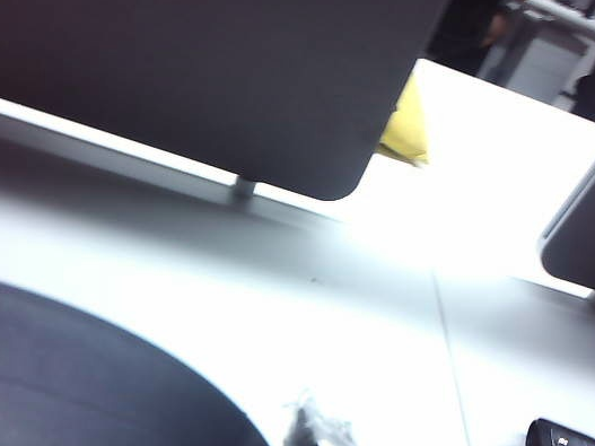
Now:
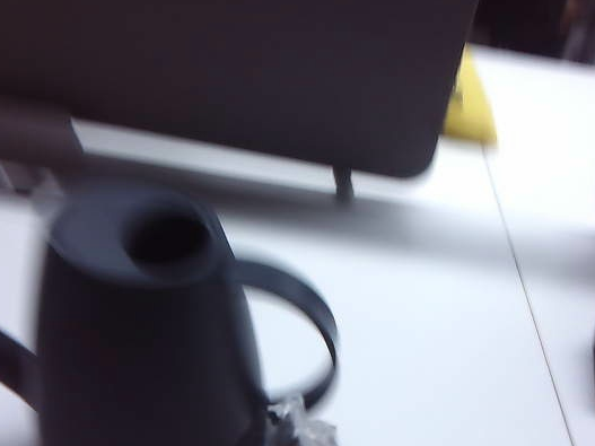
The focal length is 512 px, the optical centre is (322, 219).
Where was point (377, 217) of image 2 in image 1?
[281, 226]
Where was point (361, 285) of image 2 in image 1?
[248, 331]
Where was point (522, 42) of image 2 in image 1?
[447, 48]
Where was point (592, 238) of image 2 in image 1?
[523, 288]
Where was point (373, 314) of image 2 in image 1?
[257, 379]
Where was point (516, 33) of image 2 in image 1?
[444, 38]
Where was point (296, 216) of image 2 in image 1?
[173, 216]
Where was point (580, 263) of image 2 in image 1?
[511, 320]
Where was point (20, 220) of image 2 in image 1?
out of view
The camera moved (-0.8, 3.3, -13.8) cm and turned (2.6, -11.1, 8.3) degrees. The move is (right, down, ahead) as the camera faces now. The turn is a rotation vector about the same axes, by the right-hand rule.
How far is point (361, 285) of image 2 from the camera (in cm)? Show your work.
Match in image 1: (248, 331)
Lens distortion: small
Without the rotation = (248, 331) rotated by (-2.6, 11.1, -8.3) degrees = (366, 357)
Parallax in y = 357 - 285 = 72 px
Pixels from centre = 357 - 219 = 138 px
Depth = (focal length * move down - pixels from centre * move ahead) / parallax = (512 * 3.3 - 138 * (-13.8)) / 72 = (1689.6 - (-1904.4)) / 72 = 3594 / 72 = 49.9 cm
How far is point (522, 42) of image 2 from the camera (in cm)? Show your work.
Match in image 1: (447, 48)
Lens distortion: small
Without the rotation = (447, 48) rotated by (-2.6, 11.1, -8.3) degrees = (529, 39)
Parallax in x = 529 - 522 = 7 px, too small to triangulate
Depth ≈ 297.0 cm
